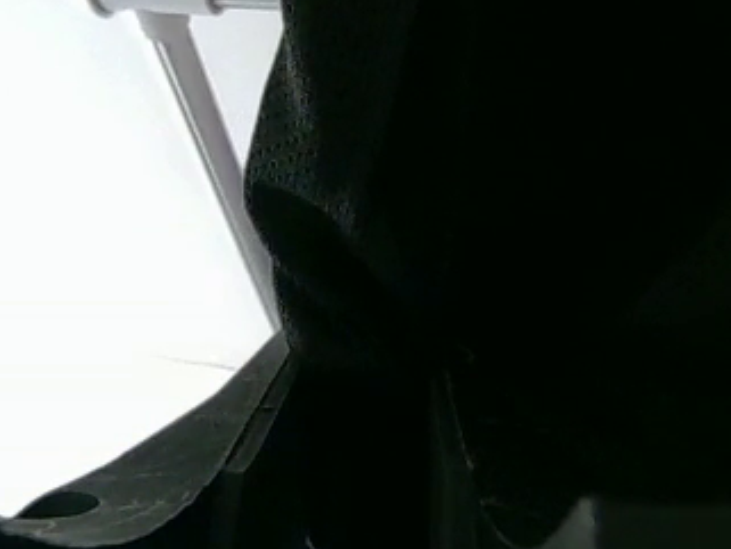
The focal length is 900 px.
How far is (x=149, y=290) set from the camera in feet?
3.498

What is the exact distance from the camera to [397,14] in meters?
0.094

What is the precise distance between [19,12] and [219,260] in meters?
0.327

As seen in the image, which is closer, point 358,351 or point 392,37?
point 392,37

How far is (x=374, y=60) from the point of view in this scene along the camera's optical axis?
9.6 centimetres

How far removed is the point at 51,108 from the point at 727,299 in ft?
2.753

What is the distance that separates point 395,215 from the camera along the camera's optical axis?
0.107 m

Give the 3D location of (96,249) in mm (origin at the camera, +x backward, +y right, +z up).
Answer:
(-1034, -306, 30)

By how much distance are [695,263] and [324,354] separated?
0.231 ft

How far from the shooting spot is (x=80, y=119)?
2.905ft

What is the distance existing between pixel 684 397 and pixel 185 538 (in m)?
0.111

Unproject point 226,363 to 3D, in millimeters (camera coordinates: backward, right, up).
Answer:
(-1140, -173, -110)

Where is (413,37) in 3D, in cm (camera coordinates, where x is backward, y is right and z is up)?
(-9.5, 0.5, 2.6)

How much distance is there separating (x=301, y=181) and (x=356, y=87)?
14 mm

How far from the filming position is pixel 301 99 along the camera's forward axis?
0.101 m

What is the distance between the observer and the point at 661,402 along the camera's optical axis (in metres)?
0.151

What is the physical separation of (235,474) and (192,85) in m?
0.350

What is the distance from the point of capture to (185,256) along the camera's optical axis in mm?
1004

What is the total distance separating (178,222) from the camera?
0.962 m
